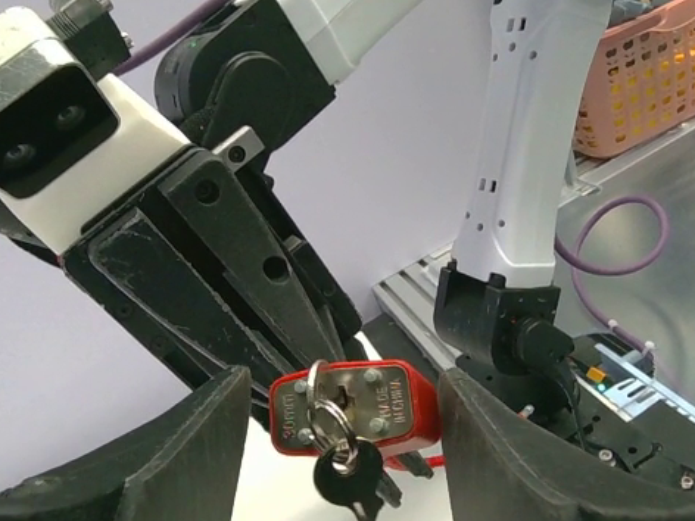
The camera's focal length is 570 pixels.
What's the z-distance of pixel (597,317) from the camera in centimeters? 54.1 cm
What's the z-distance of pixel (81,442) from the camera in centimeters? 70.7 cm
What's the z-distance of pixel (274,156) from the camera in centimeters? 66.9 cm
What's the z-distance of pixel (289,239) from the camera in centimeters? 22.1 cm
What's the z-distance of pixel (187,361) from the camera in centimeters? 20.5 cm
